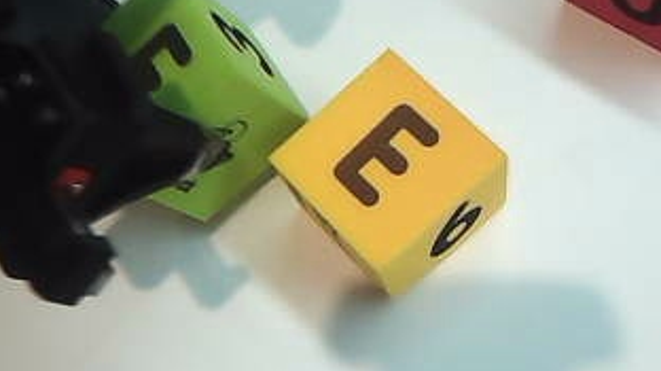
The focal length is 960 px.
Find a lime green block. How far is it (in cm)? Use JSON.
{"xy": [219, 79], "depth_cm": 28.2}
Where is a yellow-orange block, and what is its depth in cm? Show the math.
Location: (388, 166)
Endpoints: (330, 102), (460, 238)
Size in the image = √((460 − 330)² + (238 − 102)²) = 188 px
Physical size ≈ 5.8 cm
Distance from the camera = focal length × physical size ÷ size in the image = 960 × 5.8 ÷ 188 = 29.6 cm
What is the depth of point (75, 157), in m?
0.21
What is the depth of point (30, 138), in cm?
20.8
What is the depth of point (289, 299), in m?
0.33
